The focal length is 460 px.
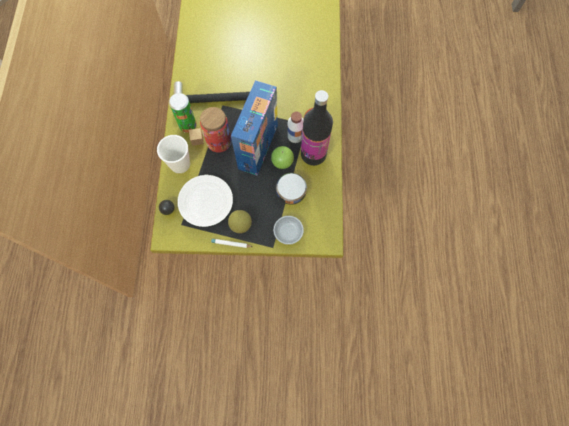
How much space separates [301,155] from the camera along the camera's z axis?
4.431 feet

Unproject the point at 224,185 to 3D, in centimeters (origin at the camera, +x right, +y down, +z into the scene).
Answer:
(-16.9, -7.7, 130.4)

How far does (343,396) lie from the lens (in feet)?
6.26

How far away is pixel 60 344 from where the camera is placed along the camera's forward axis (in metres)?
1.97

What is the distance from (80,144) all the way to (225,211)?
571 mm

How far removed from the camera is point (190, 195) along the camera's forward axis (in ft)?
4.29

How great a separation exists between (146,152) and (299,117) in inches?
44.72

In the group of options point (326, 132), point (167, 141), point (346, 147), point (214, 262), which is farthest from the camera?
point (346, 147)

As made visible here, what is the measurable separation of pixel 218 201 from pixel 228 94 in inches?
13.26

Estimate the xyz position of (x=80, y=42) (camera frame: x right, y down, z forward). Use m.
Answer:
(-0.645, -0.541, 1.471)

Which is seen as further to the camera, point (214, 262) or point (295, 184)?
point (214, 262)

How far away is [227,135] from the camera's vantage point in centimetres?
129.8

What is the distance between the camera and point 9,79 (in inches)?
43.48

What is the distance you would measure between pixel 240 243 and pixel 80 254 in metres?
0.60

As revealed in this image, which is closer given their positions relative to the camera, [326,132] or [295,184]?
[326,132]

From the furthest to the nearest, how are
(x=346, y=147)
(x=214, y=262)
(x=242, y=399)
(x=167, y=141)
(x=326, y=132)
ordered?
(x=346, y=147), (x=214, y=262), (x=242, y=399), (x=167, y=141), (x=326, y=132)

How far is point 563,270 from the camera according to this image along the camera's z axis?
81.88 inches

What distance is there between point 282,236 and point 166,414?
108.1cm

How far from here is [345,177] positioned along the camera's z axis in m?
2.22

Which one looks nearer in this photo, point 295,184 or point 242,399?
point 295,184

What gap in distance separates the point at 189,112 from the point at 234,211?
0.31 meters

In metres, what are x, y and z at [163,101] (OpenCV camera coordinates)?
(-0.612, -0.568, 2.359)

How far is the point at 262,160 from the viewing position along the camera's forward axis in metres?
1.32
